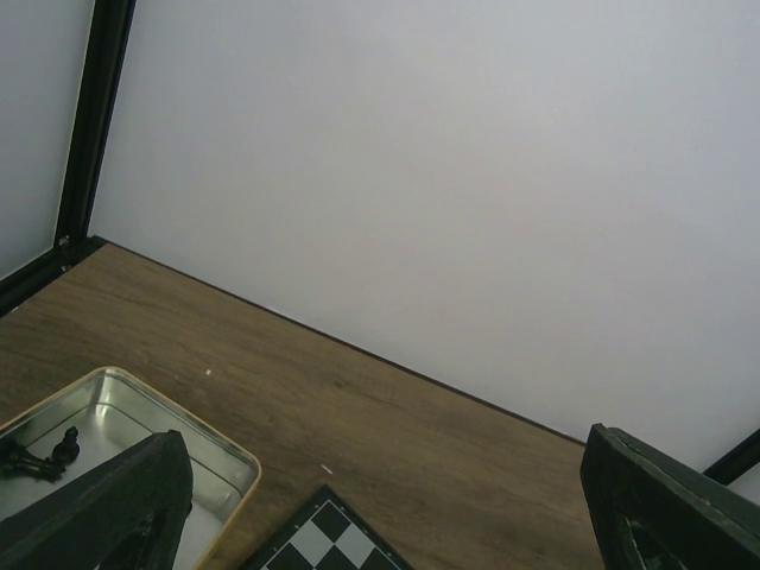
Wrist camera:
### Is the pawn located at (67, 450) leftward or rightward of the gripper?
Left.

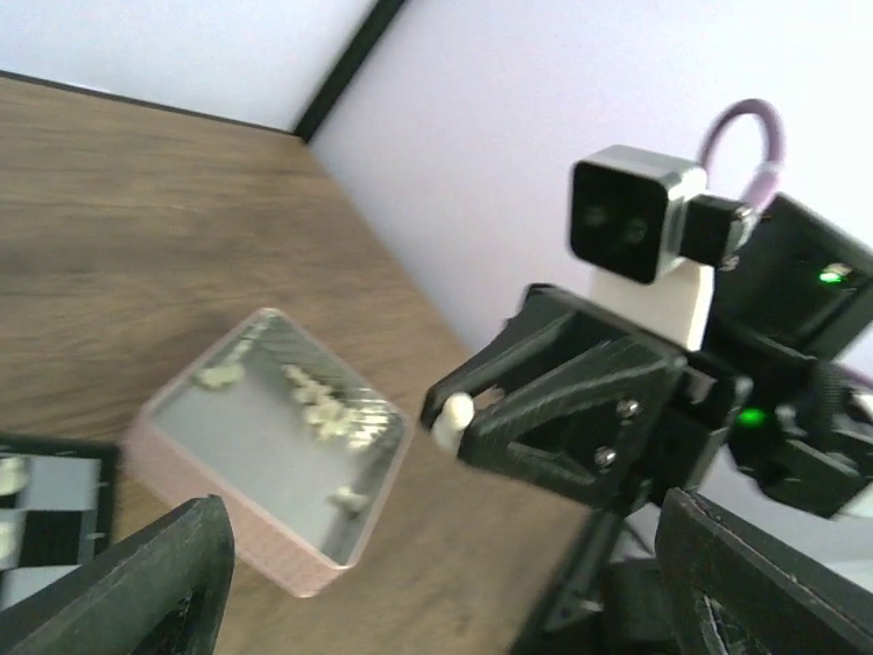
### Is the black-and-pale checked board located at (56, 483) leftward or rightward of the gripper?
Left.

